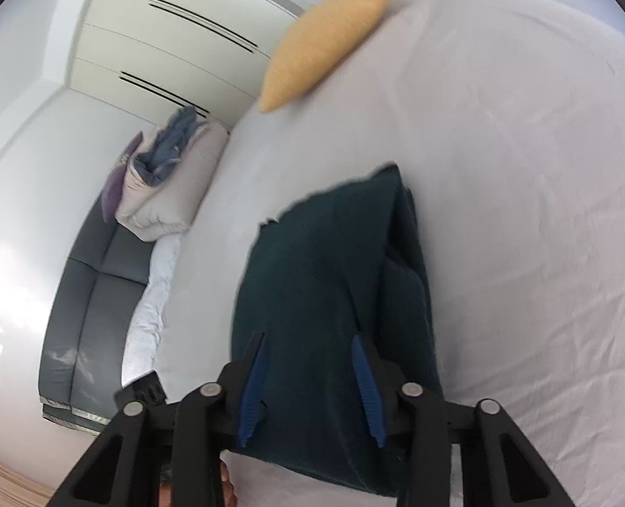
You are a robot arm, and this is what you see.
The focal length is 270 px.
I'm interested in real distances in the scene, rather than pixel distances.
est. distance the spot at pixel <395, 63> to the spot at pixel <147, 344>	49.9 inches
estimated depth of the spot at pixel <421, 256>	7.1 inches
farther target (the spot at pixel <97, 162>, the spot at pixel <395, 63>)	the spot at pixel <97, 162>
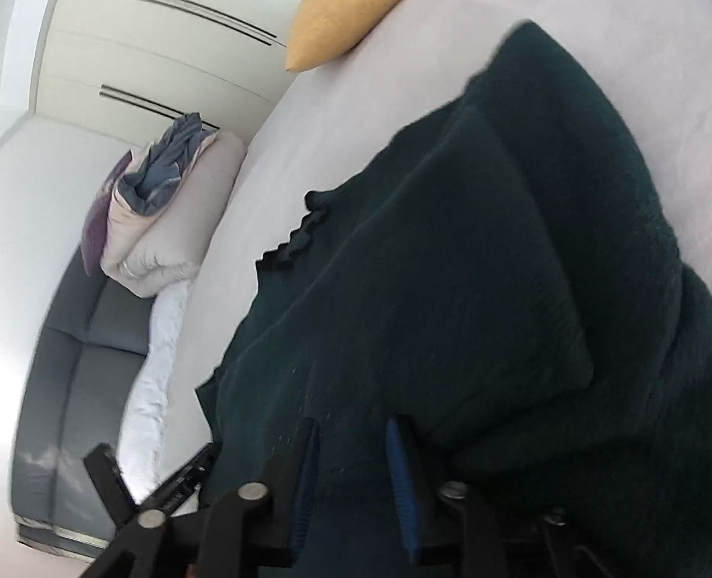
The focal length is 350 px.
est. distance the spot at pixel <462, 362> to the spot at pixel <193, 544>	3.4 inches
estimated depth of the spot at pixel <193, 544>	2.1 inches
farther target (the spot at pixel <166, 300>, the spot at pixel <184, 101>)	the spot at pixel <184, 101>
